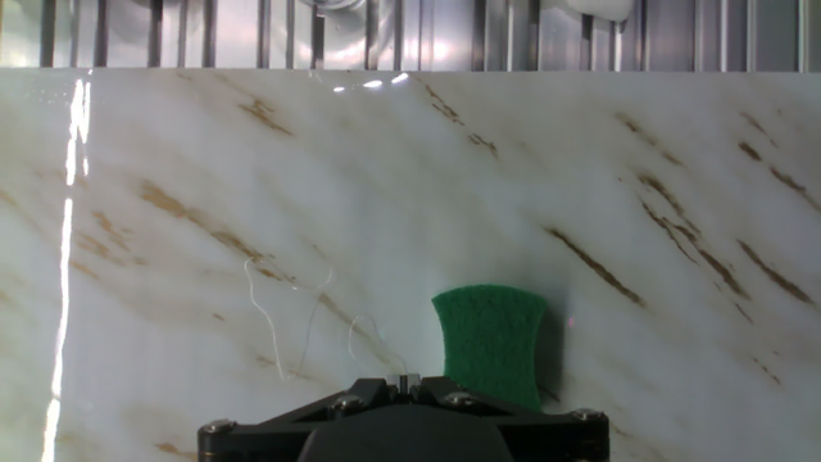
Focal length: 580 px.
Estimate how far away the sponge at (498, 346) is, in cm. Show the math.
True span: about 6.1 cm
Endpoints: (444, 343), (533, 348)
Span in pixels = sqrt((533 - 444)^2 + (348 - 343)^2) = 89 px
Depth = focal length * true span / span in pixels = 580 * 6.1 / 89 = 39.8 cm
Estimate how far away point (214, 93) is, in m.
0.429
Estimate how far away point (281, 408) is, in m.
0.424
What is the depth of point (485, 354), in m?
0.394
